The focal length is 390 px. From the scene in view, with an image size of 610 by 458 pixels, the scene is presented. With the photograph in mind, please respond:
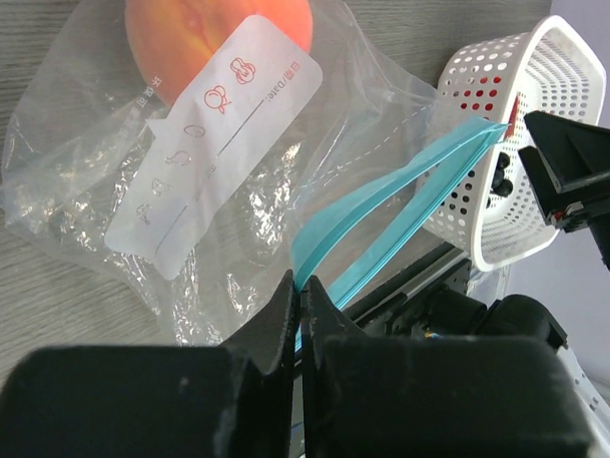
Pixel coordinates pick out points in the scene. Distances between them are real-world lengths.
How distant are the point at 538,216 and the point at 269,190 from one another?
48.5 centimetres

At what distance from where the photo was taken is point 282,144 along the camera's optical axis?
282 millimetres

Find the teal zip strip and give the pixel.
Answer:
(418,203)

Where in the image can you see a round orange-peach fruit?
[220,28]

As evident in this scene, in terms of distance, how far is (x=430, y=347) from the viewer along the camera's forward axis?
34mm

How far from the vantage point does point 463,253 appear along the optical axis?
55.8 cm

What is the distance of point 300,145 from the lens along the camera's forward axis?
0.958 feet

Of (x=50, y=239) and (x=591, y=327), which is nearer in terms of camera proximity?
(x=50, y=239)

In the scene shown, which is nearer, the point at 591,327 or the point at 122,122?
the point at 122,122

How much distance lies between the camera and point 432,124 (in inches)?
14.52

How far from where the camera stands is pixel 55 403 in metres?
0.031

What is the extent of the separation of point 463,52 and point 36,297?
0.390 metres

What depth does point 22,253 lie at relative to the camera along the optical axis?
0.609 ft

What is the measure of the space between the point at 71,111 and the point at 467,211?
0.308m

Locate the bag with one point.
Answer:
(190,217)

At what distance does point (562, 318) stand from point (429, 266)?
0.382m

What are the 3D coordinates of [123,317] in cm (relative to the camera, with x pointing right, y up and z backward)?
(-10.6, -5.2, -23.1)

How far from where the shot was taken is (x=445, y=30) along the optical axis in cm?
37.0

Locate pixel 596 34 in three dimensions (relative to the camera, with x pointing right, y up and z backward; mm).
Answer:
(407, 272, -539)

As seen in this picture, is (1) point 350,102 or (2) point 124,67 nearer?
(2) point 124,67
